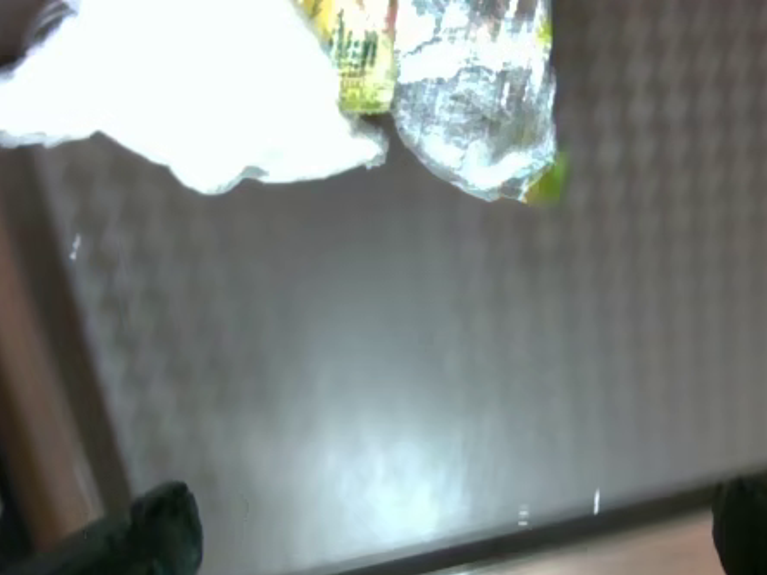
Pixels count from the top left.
forward end effector travel left to the foil wrapper at (474, 44): 18.1 centimetres
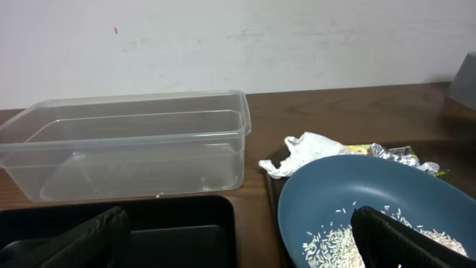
forward end effector travel left to the dark-blue bowl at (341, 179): 18.3 centimetres
